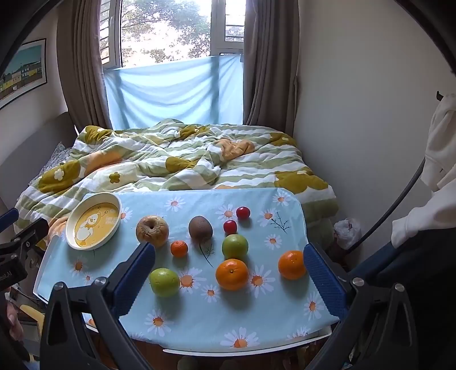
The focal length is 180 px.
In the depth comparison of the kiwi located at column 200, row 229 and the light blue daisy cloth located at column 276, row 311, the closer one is the light blue daisy cloth.
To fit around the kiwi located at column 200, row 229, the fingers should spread 49 mm.
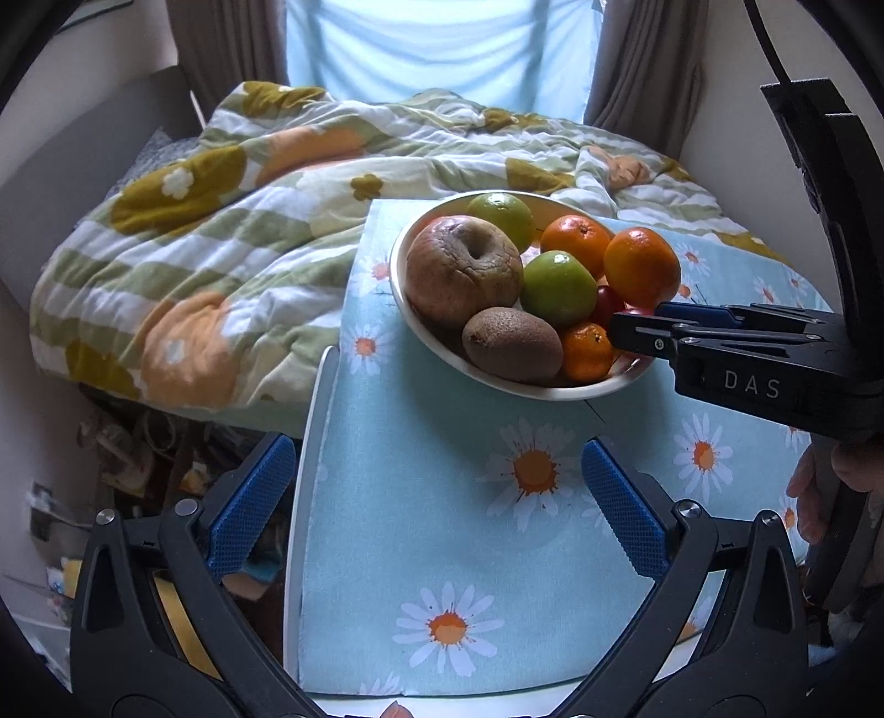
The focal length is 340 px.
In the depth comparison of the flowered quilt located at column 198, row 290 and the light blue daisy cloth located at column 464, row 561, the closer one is the light blue daisy cloth.
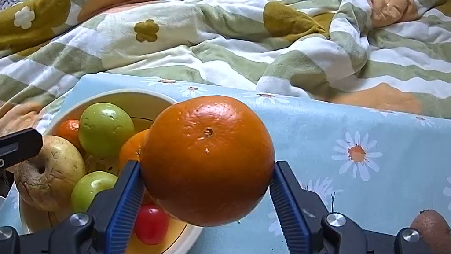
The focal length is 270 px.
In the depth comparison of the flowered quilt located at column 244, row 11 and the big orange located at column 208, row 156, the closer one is the big orange.
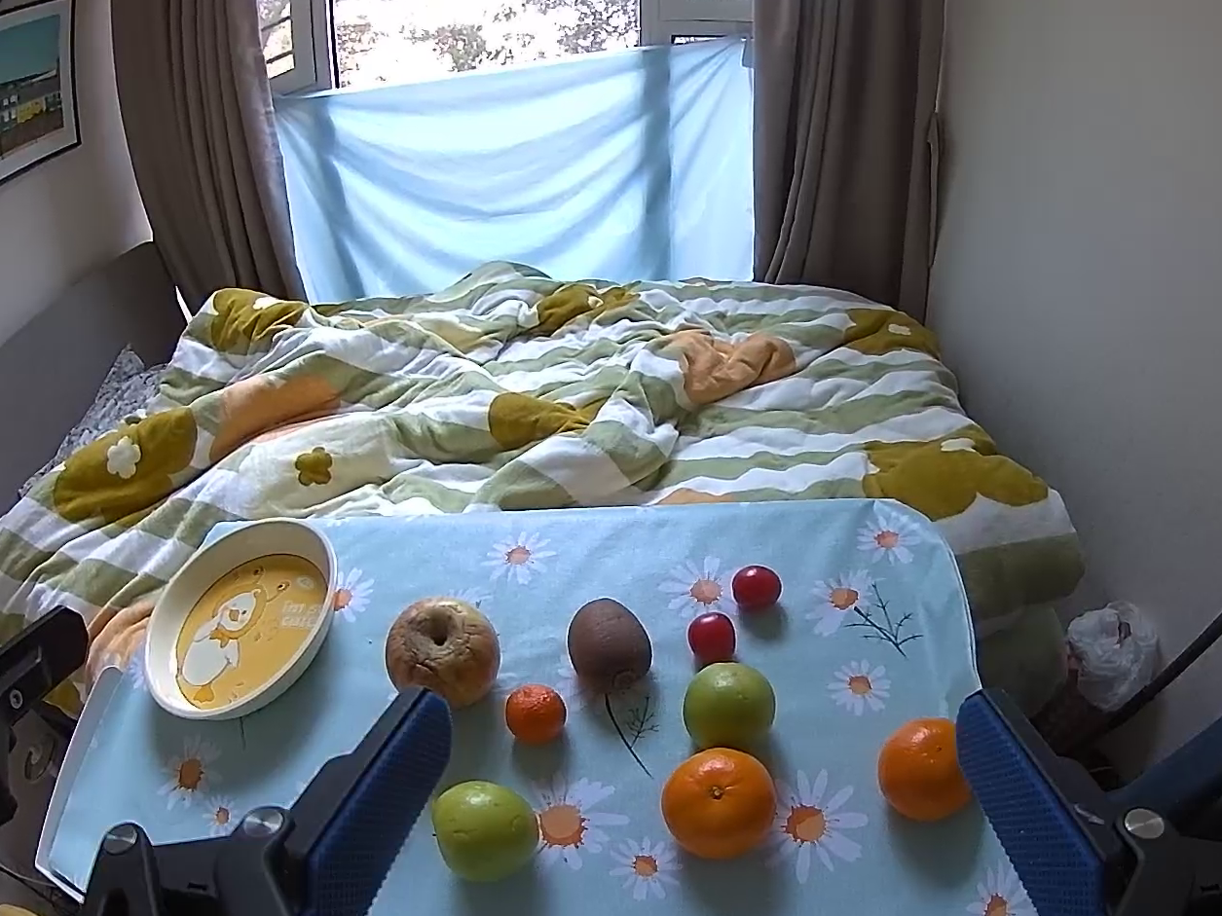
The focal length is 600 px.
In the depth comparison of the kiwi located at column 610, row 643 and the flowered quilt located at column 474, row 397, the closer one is the kiwi.
